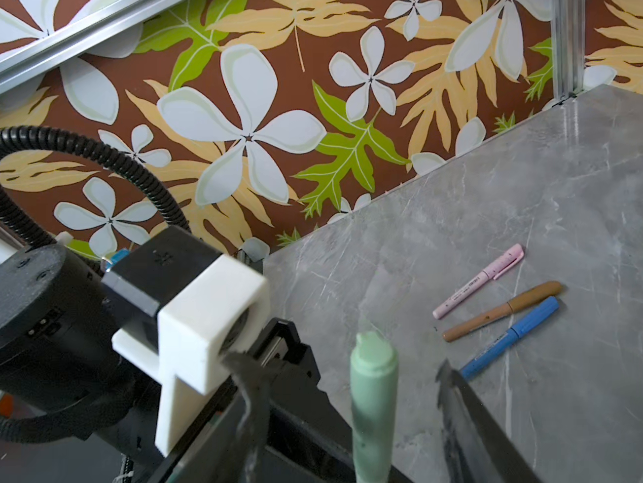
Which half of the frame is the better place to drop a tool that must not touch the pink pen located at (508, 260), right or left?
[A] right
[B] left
[B]
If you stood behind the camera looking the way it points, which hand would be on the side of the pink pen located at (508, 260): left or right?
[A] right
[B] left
[A]
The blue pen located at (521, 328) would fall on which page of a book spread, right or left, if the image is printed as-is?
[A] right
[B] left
[A]
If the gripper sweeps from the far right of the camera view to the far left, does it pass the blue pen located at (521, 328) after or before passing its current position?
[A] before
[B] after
[A]
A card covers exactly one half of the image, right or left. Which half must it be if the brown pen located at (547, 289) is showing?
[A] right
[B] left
[B]
